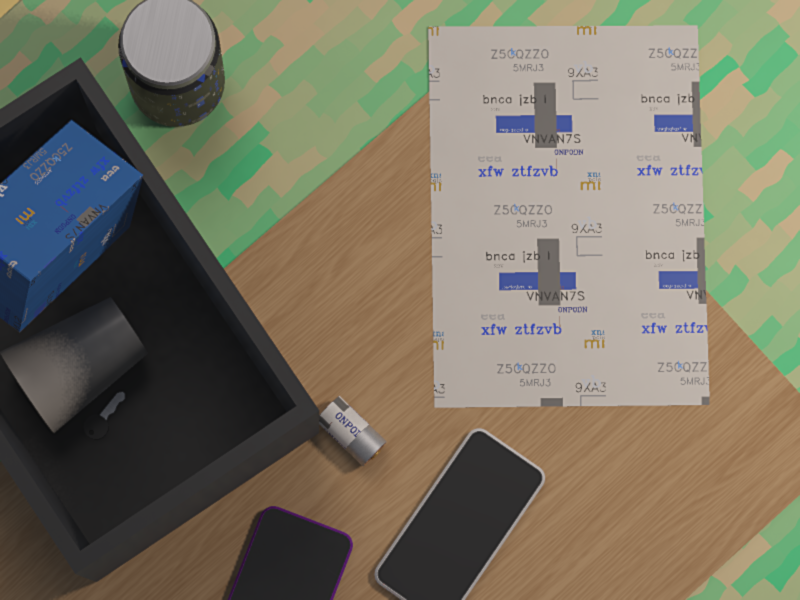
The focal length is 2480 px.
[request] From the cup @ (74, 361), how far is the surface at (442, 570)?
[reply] 32cm
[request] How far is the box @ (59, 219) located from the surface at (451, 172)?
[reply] 35cm
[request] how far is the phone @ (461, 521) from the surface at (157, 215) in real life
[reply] 32cm
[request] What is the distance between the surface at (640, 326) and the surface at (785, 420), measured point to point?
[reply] 13cm
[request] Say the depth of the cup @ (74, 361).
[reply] 181cm
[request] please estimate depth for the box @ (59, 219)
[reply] 169cm
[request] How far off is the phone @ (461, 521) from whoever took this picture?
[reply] 186cm
